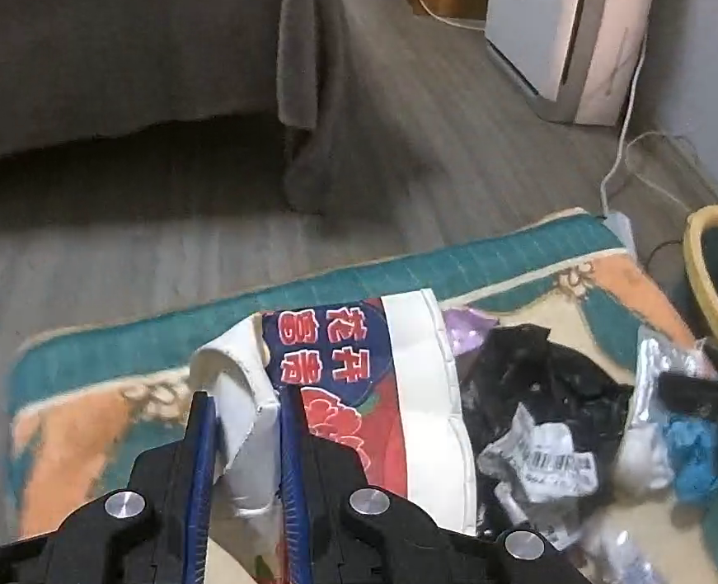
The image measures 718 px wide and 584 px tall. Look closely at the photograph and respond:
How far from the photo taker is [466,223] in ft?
2.584

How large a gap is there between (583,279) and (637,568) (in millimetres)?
227

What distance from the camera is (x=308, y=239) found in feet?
2.393

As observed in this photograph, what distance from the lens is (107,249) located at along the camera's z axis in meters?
0.679

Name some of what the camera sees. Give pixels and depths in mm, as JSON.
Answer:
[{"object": "wrapper", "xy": [357, 397], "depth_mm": 134}]

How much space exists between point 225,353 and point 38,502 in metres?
0.223

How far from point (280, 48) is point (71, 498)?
0.550m

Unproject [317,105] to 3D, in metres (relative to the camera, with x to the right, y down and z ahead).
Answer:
(-0.049, -0.254, 0.660)

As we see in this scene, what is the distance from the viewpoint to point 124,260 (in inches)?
26.38

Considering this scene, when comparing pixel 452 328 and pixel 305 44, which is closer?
pixel 452 328

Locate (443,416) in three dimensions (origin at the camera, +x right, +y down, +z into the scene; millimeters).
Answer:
(24, 34, 138)

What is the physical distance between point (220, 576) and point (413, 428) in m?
0.178

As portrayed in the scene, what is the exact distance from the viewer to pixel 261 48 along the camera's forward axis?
598 millimetres

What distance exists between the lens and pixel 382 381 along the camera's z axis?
0.452ft

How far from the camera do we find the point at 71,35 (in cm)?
53.7

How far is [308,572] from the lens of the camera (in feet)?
0.210

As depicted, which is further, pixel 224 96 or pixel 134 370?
pixel 224 96

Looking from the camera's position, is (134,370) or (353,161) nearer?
(134,370)
